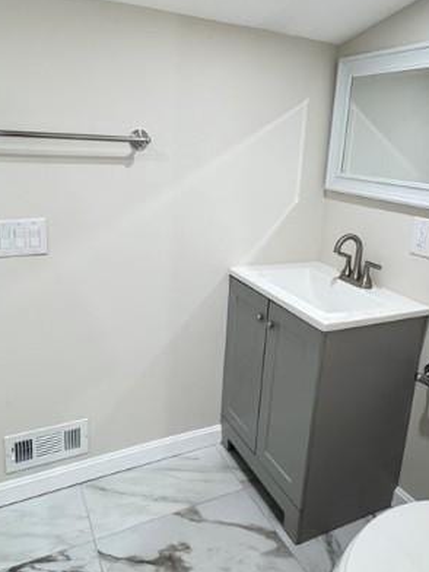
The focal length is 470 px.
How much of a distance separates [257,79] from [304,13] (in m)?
0.29

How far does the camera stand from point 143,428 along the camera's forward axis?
6.91ft

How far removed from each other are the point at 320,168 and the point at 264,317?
2.51 ft

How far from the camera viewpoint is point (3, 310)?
1.67 meters

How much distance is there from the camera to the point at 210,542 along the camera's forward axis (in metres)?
1.78

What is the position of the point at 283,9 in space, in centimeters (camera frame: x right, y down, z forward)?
(25, -101, 162)

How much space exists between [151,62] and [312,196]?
93 centimetres

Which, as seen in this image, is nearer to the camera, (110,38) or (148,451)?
(110,38)

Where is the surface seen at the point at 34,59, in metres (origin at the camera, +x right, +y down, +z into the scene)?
(-0.59, -0.74, 1.46)

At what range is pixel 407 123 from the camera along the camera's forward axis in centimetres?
182

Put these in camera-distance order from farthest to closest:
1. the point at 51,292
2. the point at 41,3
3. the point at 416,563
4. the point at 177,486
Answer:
the point at 177,486 → the point at 51,292 → the point at 41,3 → the point at 416,563

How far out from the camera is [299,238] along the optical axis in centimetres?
215

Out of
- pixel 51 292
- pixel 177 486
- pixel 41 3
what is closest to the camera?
pixel 41 3

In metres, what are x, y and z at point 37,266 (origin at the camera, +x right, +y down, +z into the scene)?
(-0.64, -0.08, 1.68)

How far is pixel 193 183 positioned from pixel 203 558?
1.36 meters

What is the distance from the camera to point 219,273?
2029 mm

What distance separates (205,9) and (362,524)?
202 cm

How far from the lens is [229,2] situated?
5.12 ft

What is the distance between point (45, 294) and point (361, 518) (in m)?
1.48

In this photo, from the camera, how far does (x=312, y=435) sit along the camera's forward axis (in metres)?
1.61

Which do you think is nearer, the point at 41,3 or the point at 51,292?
the point at 41,3

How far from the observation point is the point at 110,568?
5.46 ft
